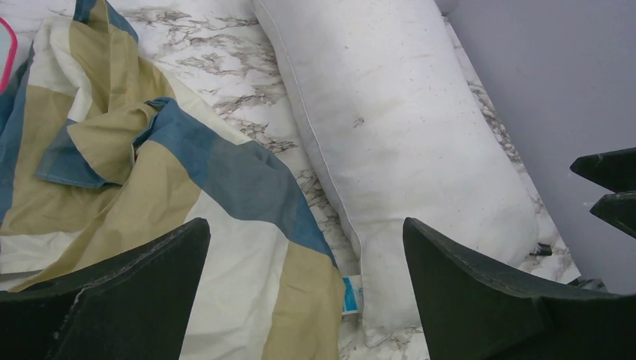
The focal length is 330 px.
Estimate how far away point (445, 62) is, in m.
0.450
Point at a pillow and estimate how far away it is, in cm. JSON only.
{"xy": [405, 135], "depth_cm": 38.3}
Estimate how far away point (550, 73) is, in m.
0.703
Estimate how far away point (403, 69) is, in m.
0.410
